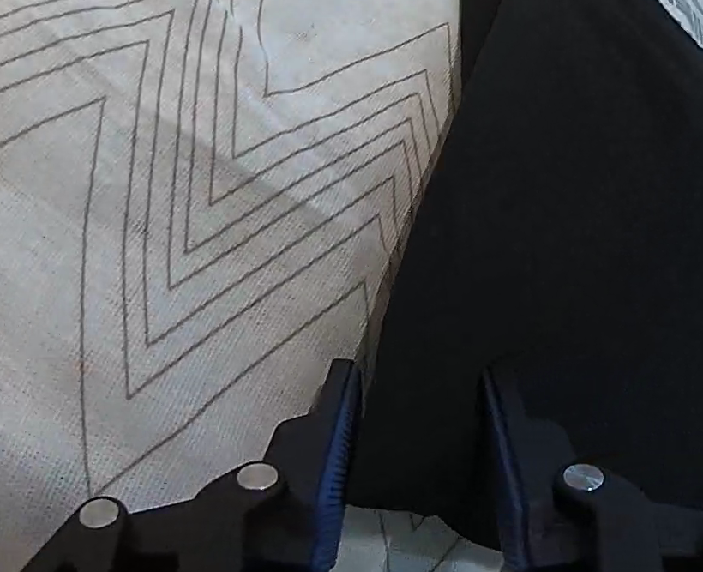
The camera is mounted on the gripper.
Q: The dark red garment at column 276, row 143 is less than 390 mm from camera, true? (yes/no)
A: Dark red garment not visible
Q: Give a pixel on a patterned bedspread, and its distance along the optical axis in mm.
A: column 73, row 142, 107 mm
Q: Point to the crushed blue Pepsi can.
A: No crushed blue Pepsi can visible
Q: Between the surface at column 236, row 364 and the black garment at column 614, row 247, what's closest to the camera?
A: The surface at column 236, row 364
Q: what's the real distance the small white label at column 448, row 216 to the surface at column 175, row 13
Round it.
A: Not in frame
Q: How far apart, point to point, are the surface at column 423, row 298 and the surface at column 270, row 463? No need to be exact.
A: 60 mm
